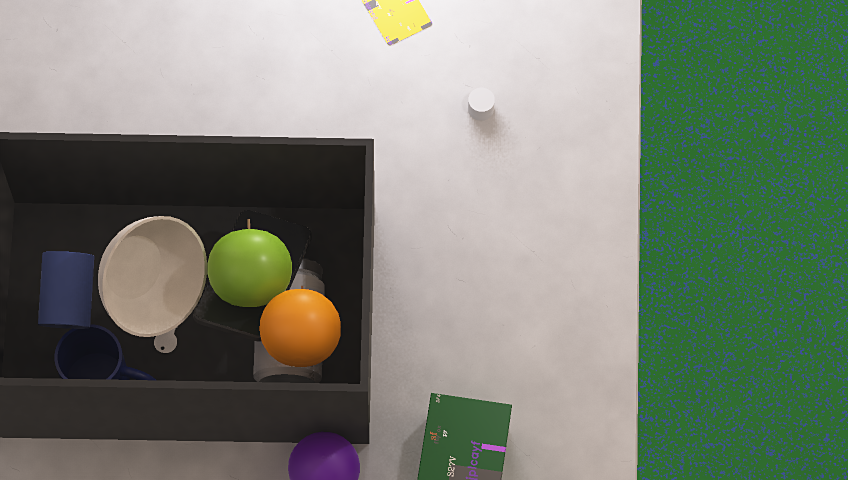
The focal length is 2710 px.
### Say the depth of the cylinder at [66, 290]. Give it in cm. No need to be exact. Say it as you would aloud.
two hundred sixty-two centimetres

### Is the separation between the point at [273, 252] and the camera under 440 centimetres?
yes

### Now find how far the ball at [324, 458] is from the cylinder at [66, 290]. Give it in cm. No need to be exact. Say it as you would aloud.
thirty centimetres

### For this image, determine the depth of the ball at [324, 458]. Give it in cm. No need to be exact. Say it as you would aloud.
two hundred sixty-four centimetres

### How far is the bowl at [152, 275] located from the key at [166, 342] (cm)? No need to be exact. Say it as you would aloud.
twelve centimetres

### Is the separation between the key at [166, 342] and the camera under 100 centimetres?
no

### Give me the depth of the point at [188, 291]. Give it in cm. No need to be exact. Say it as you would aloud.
two hundred sixty-five centimetres

